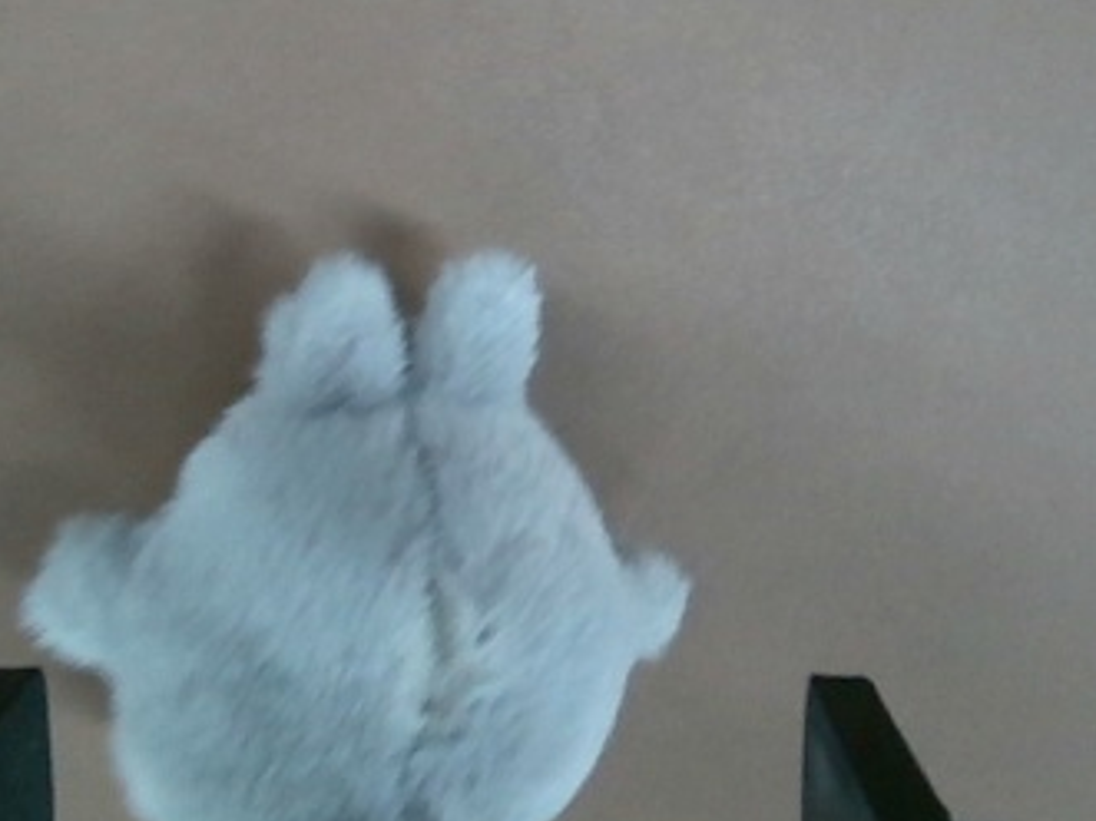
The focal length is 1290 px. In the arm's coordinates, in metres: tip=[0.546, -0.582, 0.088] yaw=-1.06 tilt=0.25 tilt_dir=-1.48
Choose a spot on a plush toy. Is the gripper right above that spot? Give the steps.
Plush toy: at (382, 627)
Where the gripper would land: (388, 625)
Offset right in the image ≈ -0.001 m
Offset up in the image ≈ 0.000 m
Image right, in the arm's axes = (cos(yaw), sin(yaw)) = (cos(-1.06), sin(-1.06)) = (0.489, -0.872)
Image up, in the arm's axes = (-sin(yaw), cos(yaw)) = (0.872, 0.489)
Move = offset right × image right + offset up × image up = -0.001 × (0.489, -0.872) + 0.000 × (0.872, 0.489) = (0.000, 0.001) m
Target = tip + move = (0.546, -0.582) + (0.000, 0.001) = (0.546, -0.581) m
Distance to move = √(0.000² + 0.001²) = 0.001 m
Lined up (within 0.02 m)? 0.001 < 0.02, so yes
